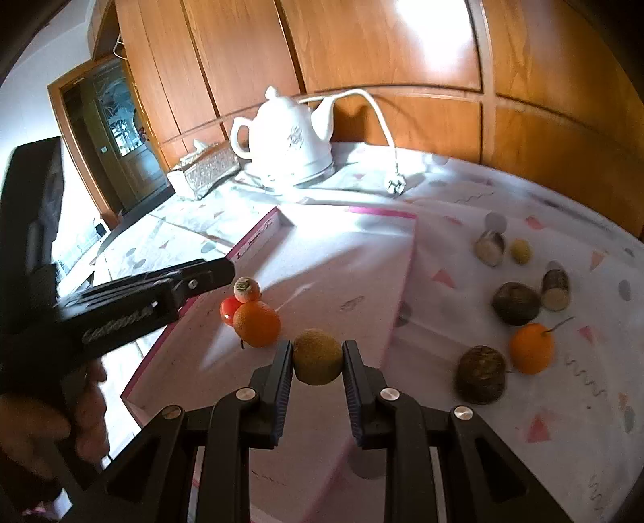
(1) Assess: is the small yellow fruit at (316, 349) too wide for a finger spread of 0.0096 m? (yes/no)
Solution: Yes
(2) Does sliding the round fruit at (256, 322) across to the small yellow fruit at (316, 349) bring it closer to the camera or take it farther from the camera?
Solution: Closer
